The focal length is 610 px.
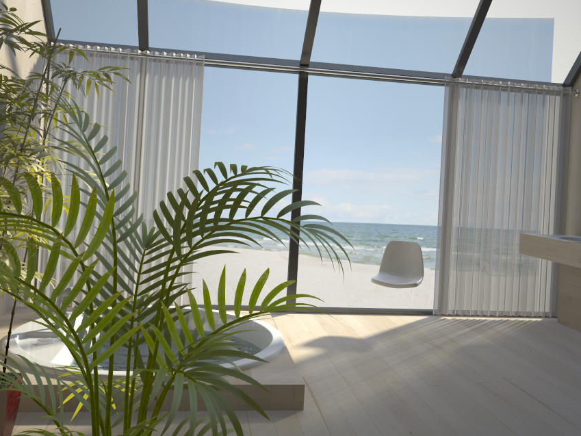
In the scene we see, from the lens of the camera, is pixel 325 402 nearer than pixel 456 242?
Yes

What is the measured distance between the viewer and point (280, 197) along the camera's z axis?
5.08 ft

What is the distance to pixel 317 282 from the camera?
617 inches

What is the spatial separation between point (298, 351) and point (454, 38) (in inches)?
510

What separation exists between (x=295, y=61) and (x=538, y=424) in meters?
3.37

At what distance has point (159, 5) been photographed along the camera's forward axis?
1448cm

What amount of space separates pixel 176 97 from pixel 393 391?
2850 mm

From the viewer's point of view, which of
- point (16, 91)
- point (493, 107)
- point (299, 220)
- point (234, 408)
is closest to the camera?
point (299, 220)

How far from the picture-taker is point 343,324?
16.1 feet

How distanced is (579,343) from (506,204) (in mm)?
1302

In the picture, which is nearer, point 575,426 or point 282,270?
point 575,426

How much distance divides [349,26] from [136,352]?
48.6 feet

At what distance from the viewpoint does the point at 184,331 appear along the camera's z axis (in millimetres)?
1402

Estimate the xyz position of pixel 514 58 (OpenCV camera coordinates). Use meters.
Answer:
(5.63, -4.00, 14.85)

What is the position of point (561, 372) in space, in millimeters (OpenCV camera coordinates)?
(1725, 977, 3896)

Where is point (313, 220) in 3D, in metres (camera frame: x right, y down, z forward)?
(0.60, 0.07, 15.58)

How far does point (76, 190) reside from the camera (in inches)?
47.8

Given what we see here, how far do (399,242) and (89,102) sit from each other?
2.77 m

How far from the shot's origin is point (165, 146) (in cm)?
487

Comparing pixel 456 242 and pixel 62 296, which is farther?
pixel 456 242

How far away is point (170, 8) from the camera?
574 inches

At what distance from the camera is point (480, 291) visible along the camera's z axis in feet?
17.6

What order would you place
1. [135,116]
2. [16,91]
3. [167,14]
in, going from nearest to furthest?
[16,91] < [135,116] < [167,14]
